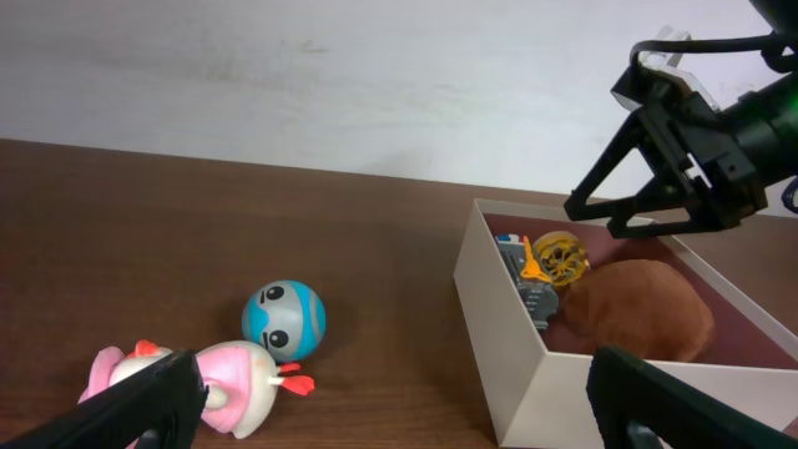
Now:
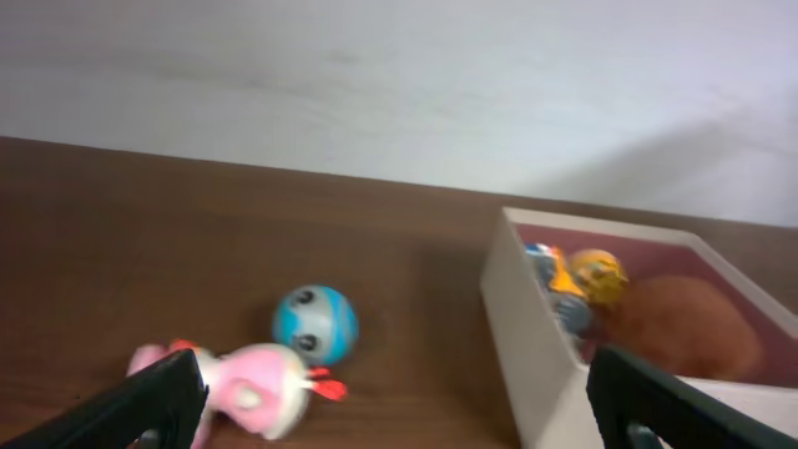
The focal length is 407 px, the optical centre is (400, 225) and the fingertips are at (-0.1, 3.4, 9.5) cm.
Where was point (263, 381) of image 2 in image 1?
[231, 379]
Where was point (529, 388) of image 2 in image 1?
[501, 375]
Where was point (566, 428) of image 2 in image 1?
[535, 411]
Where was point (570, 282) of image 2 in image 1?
[538, 269]
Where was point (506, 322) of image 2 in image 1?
[478, 311]
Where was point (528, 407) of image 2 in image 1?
[499, 393]
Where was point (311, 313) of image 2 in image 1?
[280, 309]
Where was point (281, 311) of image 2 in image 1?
[250, 307]
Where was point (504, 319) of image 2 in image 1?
[476, 309]
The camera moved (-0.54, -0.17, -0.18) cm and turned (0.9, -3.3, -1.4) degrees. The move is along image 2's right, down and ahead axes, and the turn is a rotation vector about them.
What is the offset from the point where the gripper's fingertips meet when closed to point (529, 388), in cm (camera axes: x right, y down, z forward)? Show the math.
In image 1: (501, 375)
Lens distortion: small
With the camera's turn undone = (501, 375) rotated by (-0.9, 3.3, 1.4) degrees = (523, 388)
Shift in x = 523 - 529 = -6 px, too small to triangulate
Depth by eye ~ 27.4 cm
Right of the camera ~ 8.8 cm
Down from the camera ~ 11.1 cm
Offset = (right, down, depth) - fingertips = (8.8, 11.1, 27.4) - (-0.1, 3.4, 9.5) = (8.9, 7.7, 17.9) cm
Would closing now pinch that exact spot? no
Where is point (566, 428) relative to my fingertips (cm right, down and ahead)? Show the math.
In image 1: (535, 411)
Lens distortion: small
With the camera's turn undone = (535, 411) rotated by (-0.9, 3.3, 1.4) degrees = (558, 426)
Shift in x = 558 - 566 = -8 px, too small to triangulate
Depth by eye ~ 24.3 cm
Right of the camera ~ 10.1 cm
Down from the camera ~ 12.3 cm
Offset = (right, down, depth) - fingertips = (10.1, 12.3, 24.3) - (-0.1, 3.4, 9.5) = (10.2, 8.9, 14.8) cm
Would closing now pinch that exact spot? no
